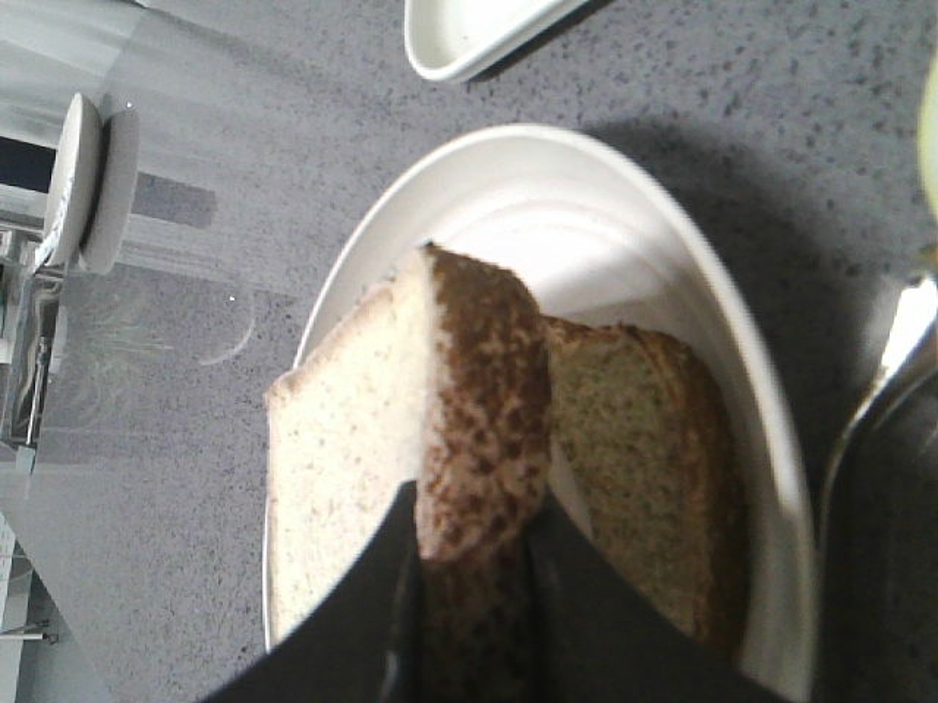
How far should I advance the hand so its fingertips are level with the bread at (639, 413), in m? Return JSON. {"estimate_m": 0.018}
What left-right and up-down translation of the end effector aligns it with the bread at (639, 413), leaving depth alone, in m? Return JSON. Count right and up as positive. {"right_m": 0.028, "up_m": 0.012}
